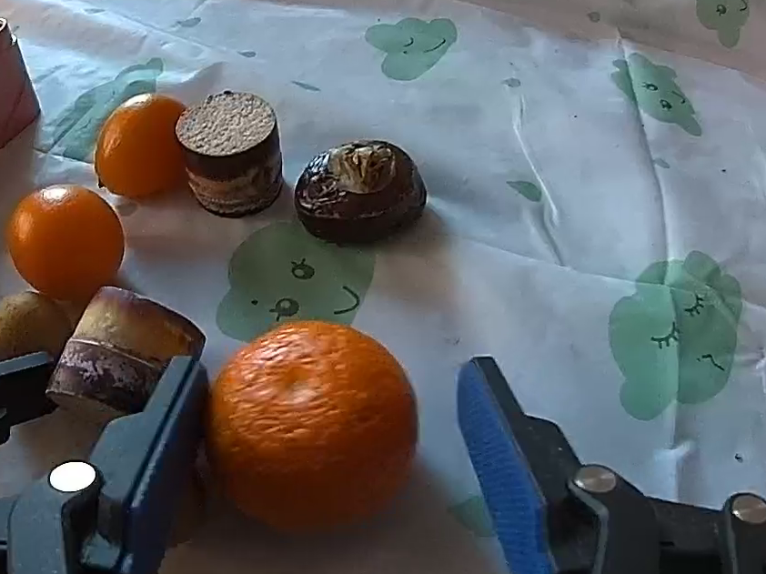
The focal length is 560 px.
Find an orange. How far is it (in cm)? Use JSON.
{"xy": [310, 412], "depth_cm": 9.9}
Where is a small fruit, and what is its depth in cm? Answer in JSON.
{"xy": [138, 149], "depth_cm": 18.1}
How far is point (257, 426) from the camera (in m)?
0.099
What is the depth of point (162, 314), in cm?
12.5
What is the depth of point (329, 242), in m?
0.175
